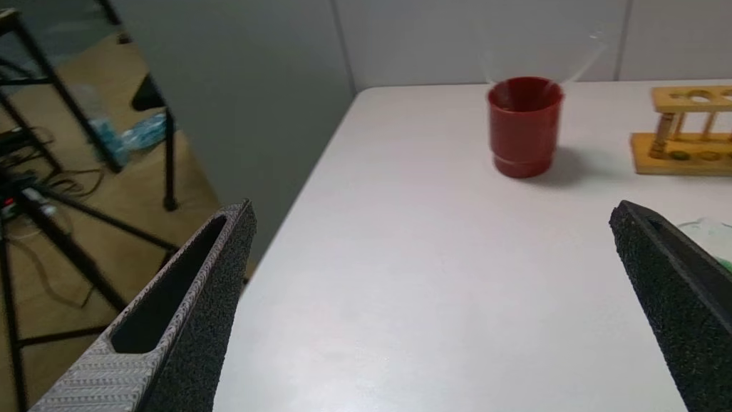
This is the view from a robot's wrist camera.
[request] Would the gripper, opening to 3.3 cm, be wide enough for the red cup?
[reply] no
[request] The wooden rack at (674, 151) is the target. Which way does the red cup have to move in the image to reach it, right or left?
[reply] right
